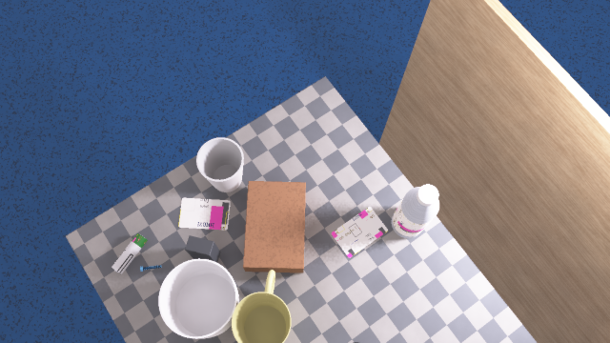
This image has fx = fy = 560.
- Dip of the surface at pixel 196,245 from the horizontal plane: 0 degrees
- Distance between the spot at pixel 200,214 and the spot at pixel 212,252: 0.11 m
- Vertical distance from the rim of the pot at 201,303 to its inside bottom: 0.09 m
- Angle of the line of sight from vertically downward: 20 degrees
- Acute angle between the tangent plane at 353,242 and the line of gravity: 90 degrees
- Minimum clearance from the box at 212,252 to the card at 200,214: 0.03 m
